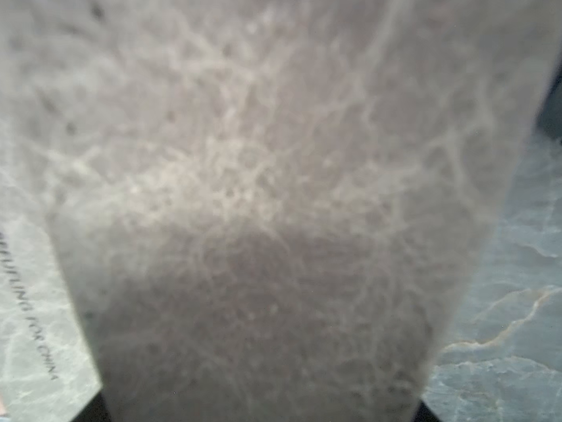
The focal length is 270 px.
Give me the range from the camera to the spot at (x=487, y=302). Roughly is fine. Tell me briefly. The camera is 0.14 m from the spot at (x=487, y=302).
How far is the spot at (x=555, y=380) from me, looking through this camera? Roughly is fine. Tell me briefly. About 0.17 m from the camera.
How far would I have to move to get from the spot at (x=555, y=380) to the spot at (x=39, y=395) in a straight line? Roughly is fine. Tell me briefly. About 0.26 m, straight-line.
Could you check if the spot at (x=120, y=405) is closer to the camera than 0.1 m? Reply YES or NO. YES
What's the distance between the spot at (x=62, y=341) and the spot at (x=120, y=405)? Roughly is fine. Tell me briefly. Around 0.08 m.
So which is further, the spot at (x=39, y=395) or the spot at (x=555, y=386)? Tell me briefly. The spot at (x=555, y=386), by depth.
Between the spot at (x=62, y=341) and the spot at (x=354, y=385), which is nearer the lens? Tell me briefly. Looks like the spot at (x=354, y=385).
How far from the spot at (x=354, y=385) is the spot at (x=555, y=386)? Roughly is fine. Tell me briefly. Approximately 0.19 m.
